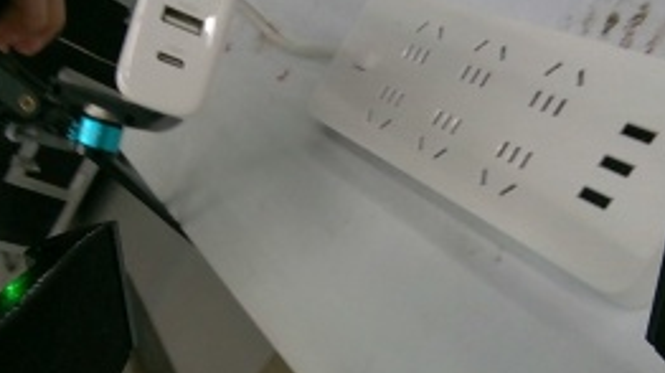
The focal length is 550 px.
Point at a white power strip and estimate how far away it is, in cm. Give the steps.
Location: (582, 140)
Opposite edges: (480, 216), (585, 39)
Span in pixels = √((585 - 480)² + (216 - 39)²) = 206 px
Actual span ≈ 8.4 cm
Distance from the camera = focal length · actual span / span in pixels = 550 · 8.4 / 206 = 22.4 cm
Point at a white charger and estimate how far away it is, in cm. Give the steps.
Location: (176, 34)
Opposite edges: (133, 20), (222, 49)
Span in pixels = √((222 - 133)² + (49 - 20)²) = 94 px
Actual span ≈ 2.7 cm
Distance from the camera = focal length · actual span / span in pixels = 550 · 2.7 / 94 = 15.8 cm
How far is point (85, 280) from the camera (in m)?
0.084
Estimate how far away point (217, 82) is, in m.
0.471
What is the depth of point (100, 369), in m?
0.087
